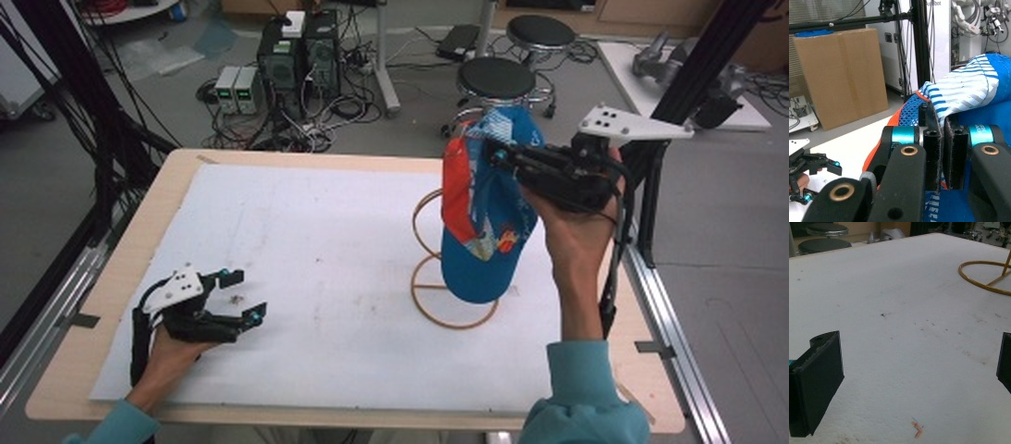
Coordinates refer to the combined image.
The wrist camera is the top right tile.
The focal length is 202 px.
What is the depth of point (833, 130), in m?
2.063
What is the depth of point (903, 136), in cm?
8.6
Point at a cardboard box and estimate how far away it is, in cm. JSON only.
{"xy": [839, 73], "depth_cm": 192.1}
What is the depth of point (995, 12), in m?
2.848
